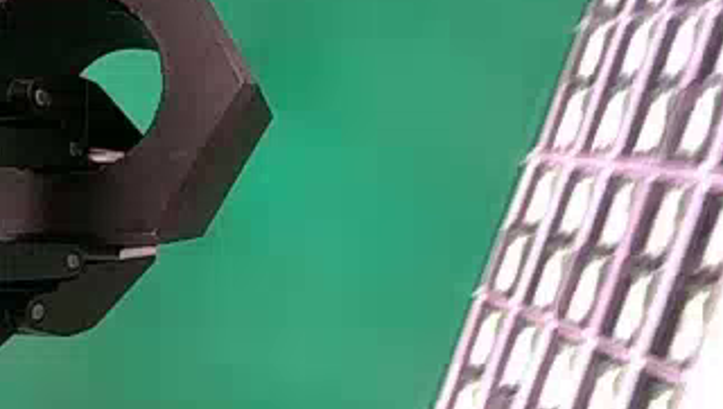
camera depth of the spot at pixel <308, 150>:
44.4 centimetres
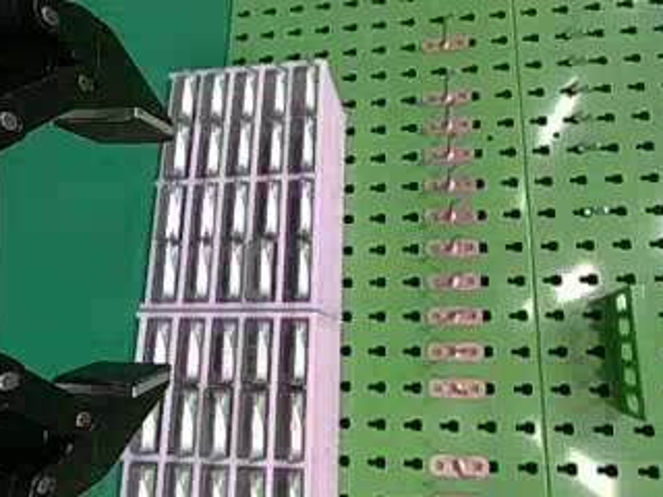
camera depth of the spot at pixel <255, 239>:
55.3 centimetres
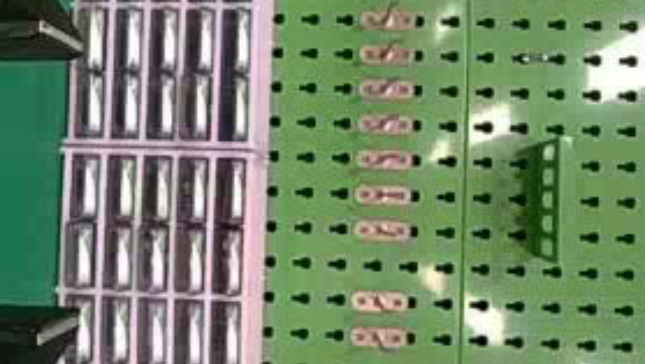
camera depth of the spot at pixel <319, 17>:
72.2 centimetres
